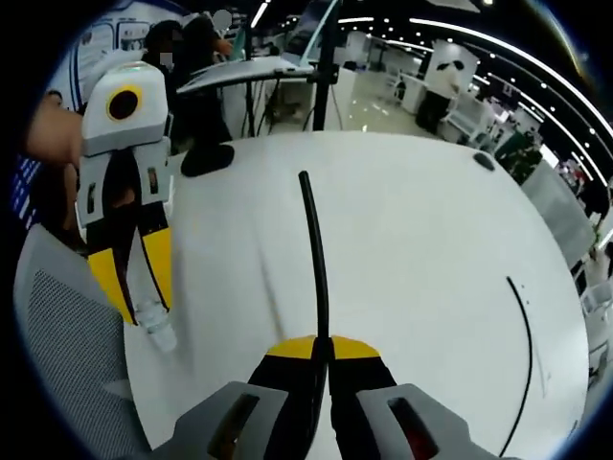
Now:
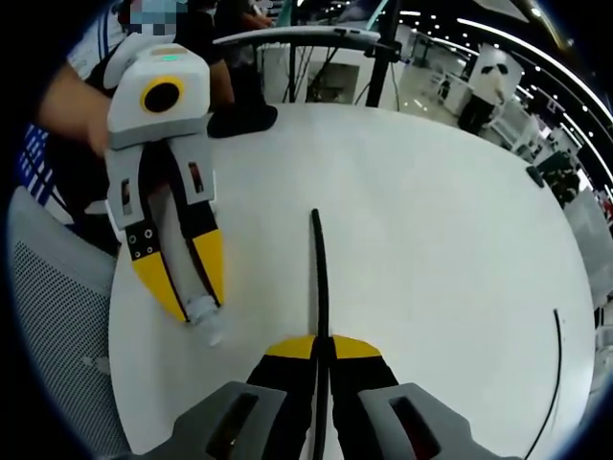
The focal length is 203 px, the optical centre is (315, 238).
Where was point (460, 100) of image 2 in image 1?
[416, 99]
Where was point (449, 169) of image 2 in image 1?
[381, 174]
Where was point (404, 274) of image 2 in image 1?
[334, 263]
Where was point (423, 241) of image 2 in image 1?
[351, 237]
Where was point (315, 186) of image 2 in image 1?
[265, 209]
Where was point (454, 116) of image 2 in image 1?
[412, 115]
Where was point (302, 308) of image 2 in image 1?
[261, 294]
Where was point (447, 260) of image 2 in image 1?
[373, 249]
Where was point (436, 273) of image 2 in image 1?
[362, 260]
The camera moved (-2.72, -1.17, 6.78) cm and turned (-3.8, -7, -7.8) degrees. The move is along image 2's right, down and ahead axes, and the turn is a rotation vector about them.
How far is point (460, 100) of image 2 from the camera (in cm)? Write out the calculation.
In image 1: (416, 99)
Lens distortion: too large to triangulate
Depth: about 221.9 cm
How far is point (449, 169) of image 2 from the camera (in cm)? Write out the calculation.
In image 1: (381, 174)
Lens distortion: too large to triangulate
Depth: about 24.3 cm
